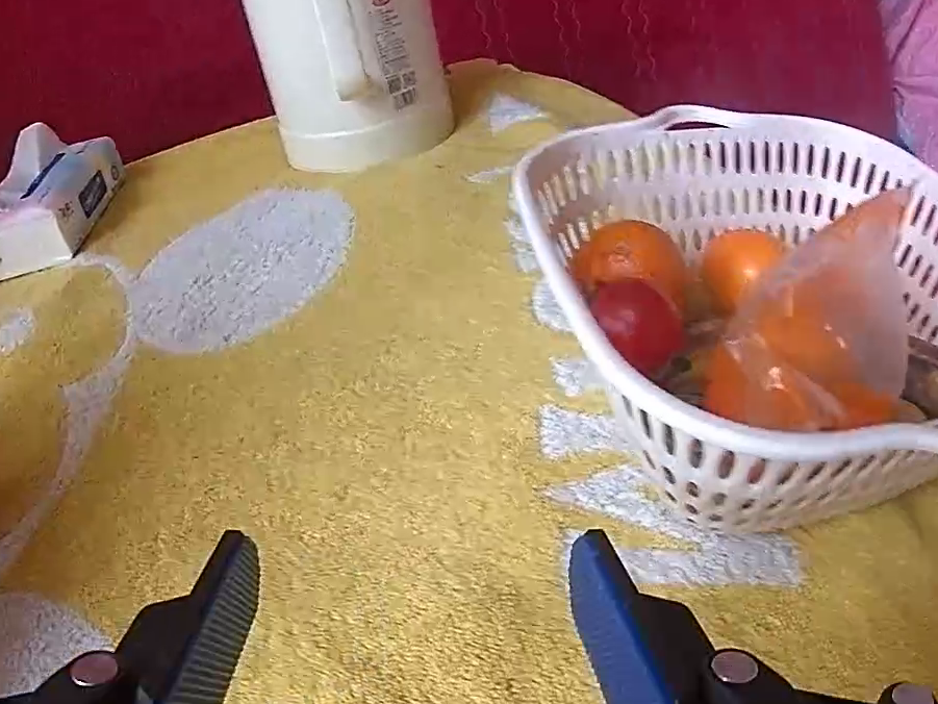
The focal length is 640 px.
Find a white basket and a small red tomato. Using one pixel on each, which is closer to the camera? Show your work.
White basket: at (806, 158), depth ~ 21.5 cm
Small red tomato: at (643, 327), depth ~ 17.0 cm
Compare the depths: 17.0 < 21.5
Closer to the camera: small red tomato
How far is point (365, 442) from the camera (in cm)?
22.5
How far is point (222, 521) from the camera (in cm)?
21.0
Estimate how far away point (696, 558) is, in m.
0.164
